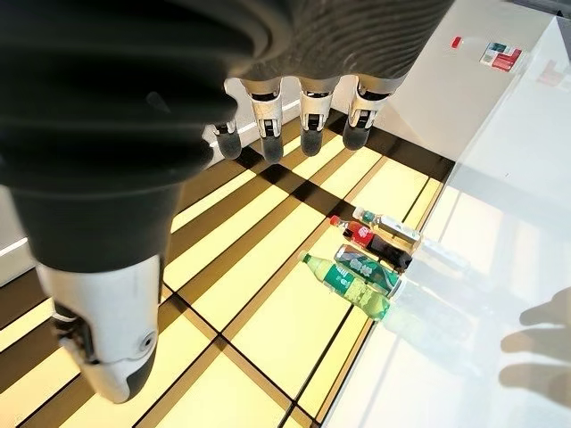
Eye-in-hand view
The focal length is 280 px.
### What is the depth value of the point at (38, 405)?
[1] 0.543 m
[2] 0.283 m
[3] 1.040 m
[1]

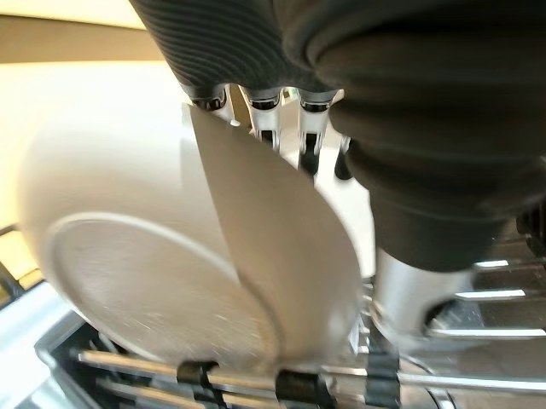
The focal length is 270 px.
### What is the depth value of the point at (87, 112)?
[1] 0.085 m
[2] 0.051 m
[1]

